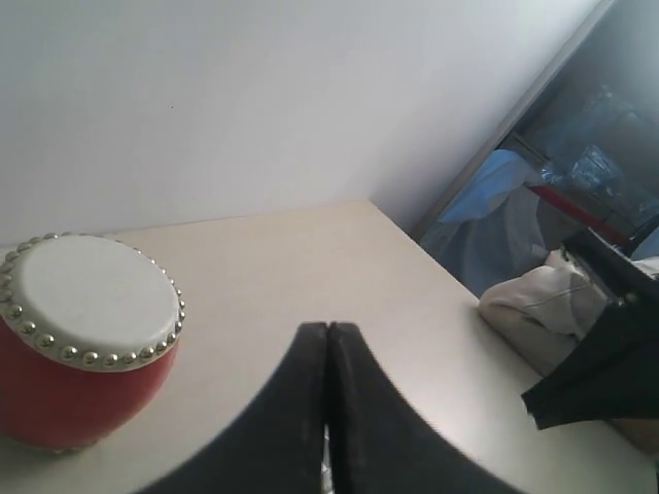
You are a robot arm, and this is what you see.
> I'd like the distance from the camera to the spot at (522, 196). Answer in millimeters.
2079 mm
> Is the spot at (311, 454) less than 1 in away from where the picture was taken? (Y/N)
N
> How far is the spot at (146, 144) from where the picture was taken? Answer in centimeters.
51.7 cm
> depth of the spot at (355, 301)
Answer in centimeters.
75.1 cm
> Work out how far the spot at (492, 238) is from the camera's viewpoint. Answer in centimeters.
213.7 cm
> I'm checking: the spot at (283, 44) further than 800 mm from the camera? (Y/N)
N
